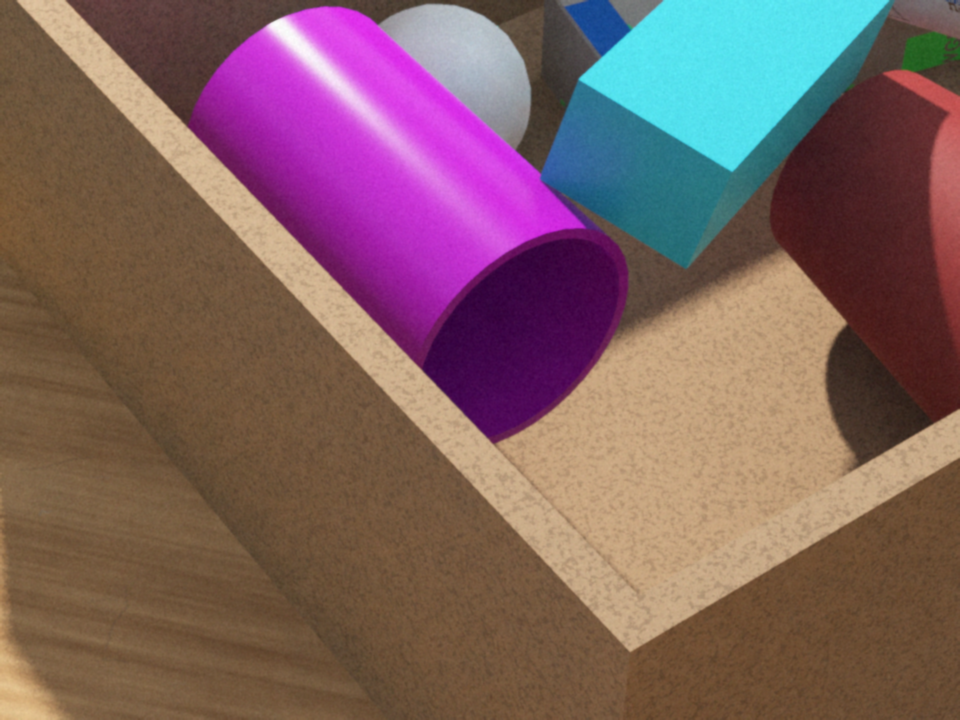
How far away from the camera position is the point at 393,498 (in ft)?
1.689

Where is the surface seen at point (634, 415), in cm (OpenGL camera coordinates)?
(4.3, -1.5, -64.9)

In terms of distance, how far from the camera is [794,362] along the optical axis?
66.4 cm

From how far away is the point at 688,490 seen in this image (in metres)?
0.630

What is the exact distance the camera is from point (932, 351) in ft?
1.956

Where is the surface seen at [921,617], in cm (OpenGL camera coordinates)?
(9.8, -5.7, -52.2)

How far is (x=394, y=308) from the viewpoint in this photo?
1.830 feet

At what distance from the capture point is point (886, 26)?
0.735m

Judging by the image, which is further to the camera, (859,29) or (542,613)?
(859,29)

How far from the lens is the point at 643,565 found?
2.008 feet

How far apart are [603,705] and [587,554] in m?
0.031

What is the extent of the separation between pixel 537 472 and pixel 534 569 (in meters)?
0.166

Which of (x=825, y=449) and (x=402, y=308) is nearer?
(x=402, y=308)

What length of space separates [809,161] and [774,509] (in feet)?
0.308

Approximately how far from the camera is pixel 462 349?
616mm

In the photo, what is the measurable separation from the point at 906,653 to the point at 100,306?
238mm

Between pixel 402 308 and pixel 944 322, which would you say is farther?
pixel 944 322

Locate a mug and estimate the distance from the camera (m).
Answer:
(418,213), 0.562 m
